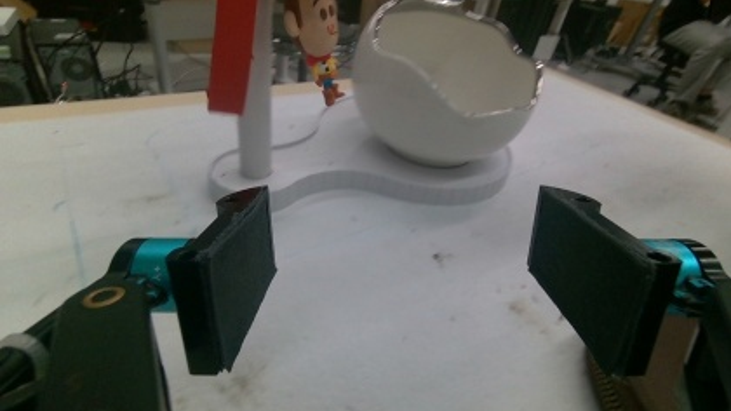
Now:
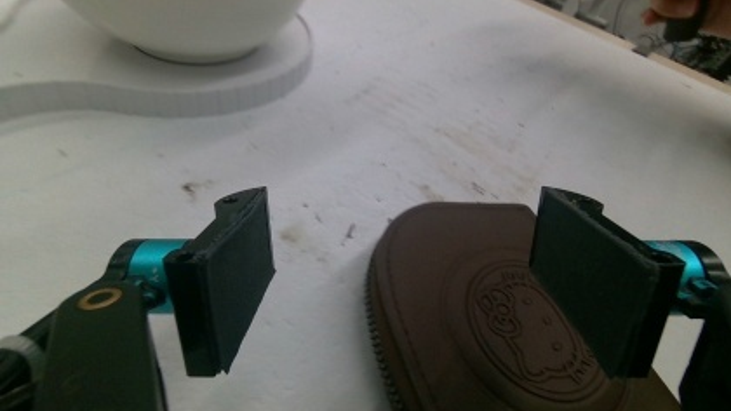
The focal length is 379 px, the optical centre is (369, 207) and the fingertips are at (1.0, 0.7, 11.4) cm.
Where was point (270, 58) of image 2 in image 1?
[482, 168]
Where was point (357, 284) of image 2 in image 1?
[577, 358]
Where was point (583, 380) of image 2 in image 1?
out of view
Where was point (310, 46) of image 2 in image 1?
[509, 160]
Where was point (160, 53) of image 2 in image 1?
[410, 155]
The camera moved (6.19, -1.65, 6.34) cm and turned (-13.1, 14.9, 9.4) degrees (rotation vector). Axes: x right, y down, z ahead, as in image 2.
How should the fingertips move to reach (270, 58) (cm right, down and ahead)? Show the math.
In image 1: (482, 168)
Lens distortion: small
Without the rotation = (482, 168) rotated by (13.1, -14.9, -9.4) degrees = (368, 70)
Parallax in x = 368 - 270 = 98 px
Pixels from centre = 368 - 369 = -1 px
Depth = (focal length · move right - pixels from centre · move ahead) / parallax = (379 · 6.19 - (-1) · 6.34) / 98 = (2346.01 - (-6.34)) / 98 = 2352.35 / 98 = 24.0 cm
Right of the camera = (x - centre x) · depth / focal length = (270 - 369) · 24.0 / 379 = -6.3 cm
Down from the camera = (y - centre y) · depth / focal length = (58 - 207) · 24.0 / 379 = -9.4 cm
Offset = (right, down, depth) - fingertips = (-6.3, -9.4, 24.0) - (1.0, 0.7, 11.4) = (-7.3, -10.1, 12.6) cm
Between the fingers? no
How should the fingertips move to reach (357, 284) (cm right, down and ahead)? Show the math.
In image 1: (577, 358)
Lens distortion: small
Without the rotation = (577, 358) rotated by (13.1, -14.9, -9.4) degrees = (467, 232)
Parallax in x = 467 - 357 = 110 px
Pixels from centre = 467 - 369 = 98 px
Depth = (focal length · move right - pixels from centre · move ahead) / parallax = (379 · 6.19 - 98 · 6.34) / 110 = (2346.01 - 621.32) / 110 = 1724.69 / 110 = 15.7 cm
Right of the camera = (x - centre x) · depth / focal length = (357 - 369) · 15.7 / 379 = -0.5 cm
Down from the camera = (y - centre y) · depth / focal length = (284 - 207) · 15.7 / 379 = 3.2 cm
Offset = (right, down, depth) - fingertips = (-0.5, 3.2, 15.7) - (1.0, 0.7, 11.4) = (-1.5, 2.5, 4.3) cm
Between the fingers? no
